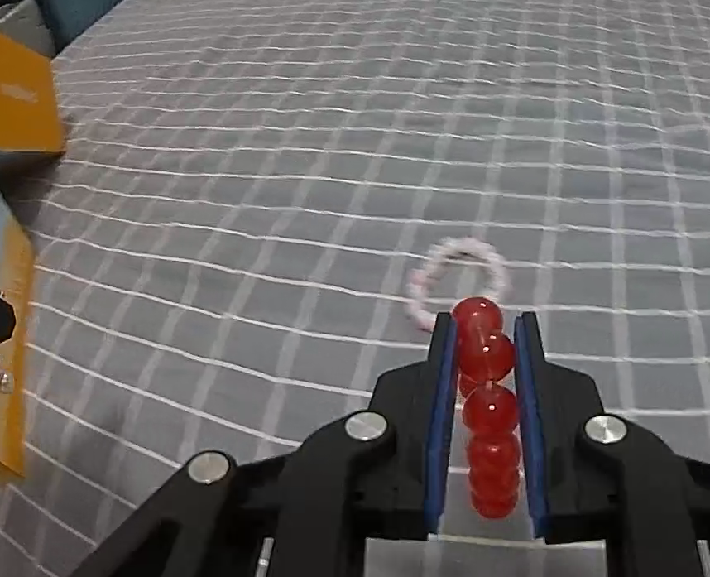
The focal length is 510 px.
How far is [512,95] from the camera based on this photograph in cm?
46.0

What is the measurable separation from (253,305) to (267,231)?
71 millimetres

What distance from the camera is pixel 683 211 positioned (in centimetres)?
32.5

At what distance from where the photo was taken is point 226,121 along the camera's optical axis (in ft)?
1.707

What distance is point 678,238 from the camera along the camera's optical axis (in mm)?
309

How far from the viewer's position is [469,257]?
1.111ft

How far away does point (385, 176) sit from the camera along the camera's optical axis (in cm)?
41.2

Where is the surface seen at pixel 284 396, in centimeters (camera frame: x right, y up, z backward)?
(-4.4, -6.4, -29.7)

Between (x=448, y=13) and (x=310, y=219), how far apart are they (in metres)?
0.405

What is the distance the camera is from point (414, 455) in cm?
7.7

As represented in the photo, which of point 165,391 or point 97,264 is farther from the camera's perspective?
point 97,264

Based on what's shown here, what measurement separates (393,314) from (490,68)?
1.090 feet

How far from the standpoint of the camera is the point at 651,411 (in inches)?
9.31

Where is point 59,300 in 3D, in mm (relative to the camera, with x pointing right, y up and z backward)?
(-256, -21, -385)

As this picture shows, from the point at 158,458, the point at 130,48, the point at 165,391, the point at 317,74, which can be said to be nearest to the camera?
the point at 158,458

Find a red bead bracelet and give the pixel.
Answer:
[491,411]

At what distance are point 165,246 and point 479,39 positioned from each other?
0.426 meters

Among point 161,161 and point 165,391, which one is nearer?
point 165,391
